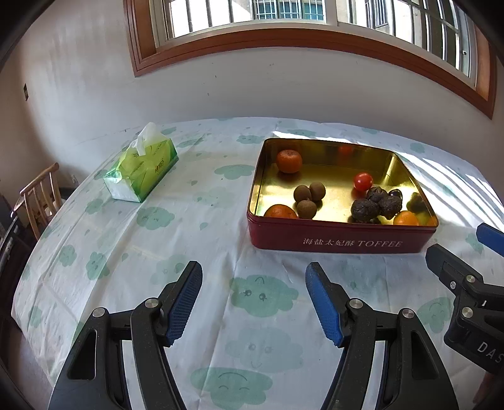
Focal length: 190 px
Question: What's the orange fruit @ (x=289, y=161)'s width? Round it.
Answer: 4 centimetres.

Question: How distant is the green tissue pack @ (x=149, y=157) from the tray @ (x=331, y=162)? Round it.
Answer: 32 centimetres.

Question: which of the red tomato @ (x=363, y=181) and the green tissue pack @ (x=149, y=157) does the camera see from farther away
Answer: The green tissue pack.

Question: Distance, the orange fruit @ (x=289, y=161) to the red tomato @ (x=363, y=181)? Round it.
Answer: 12 centimetres.

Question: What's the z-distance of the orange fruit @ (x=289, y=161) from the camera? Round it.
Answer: 29 centimetres.

